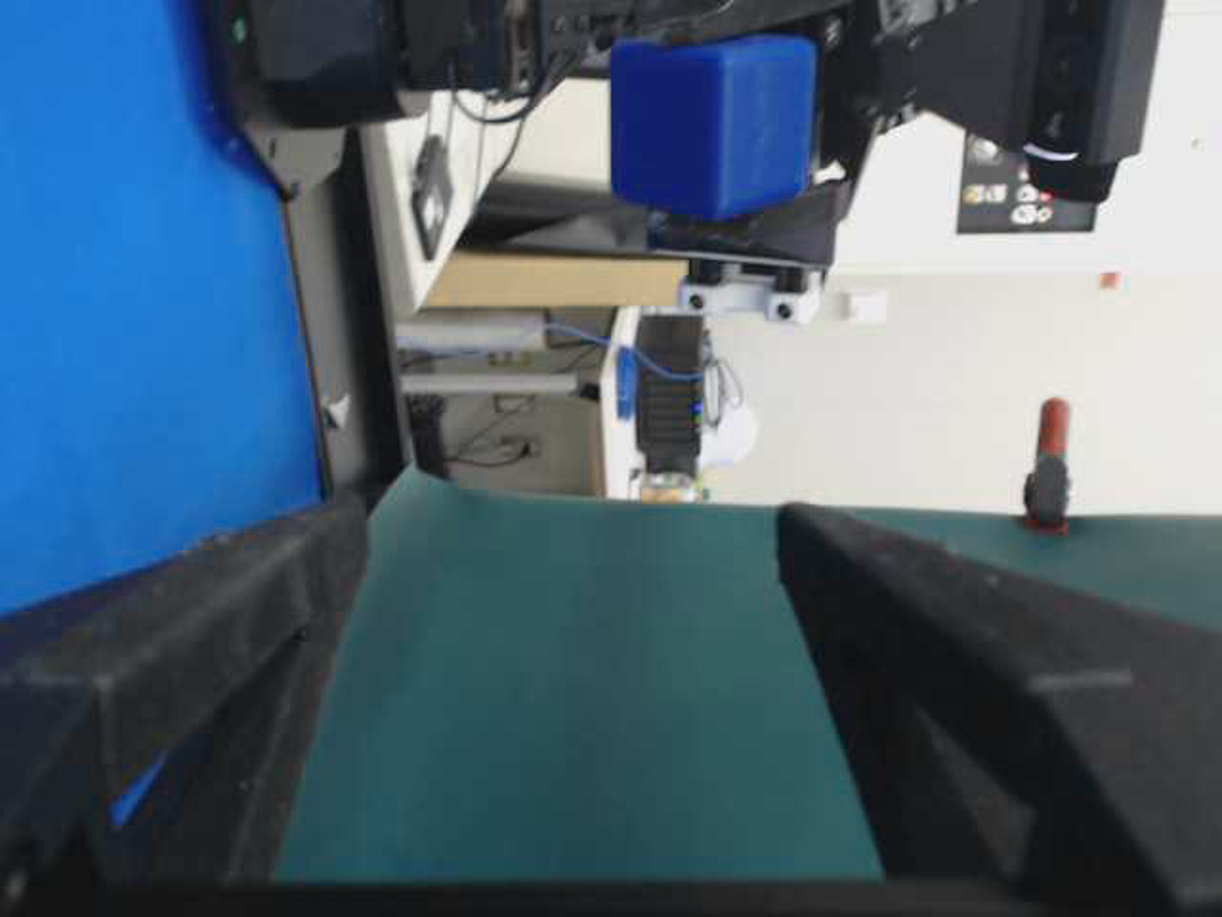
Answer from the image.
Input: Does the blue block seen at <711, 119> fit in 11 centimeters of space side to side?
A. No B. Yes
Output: B
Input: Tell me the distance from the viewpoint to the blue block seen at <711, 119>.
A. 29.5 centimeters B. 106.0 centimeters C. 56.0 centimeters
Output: A
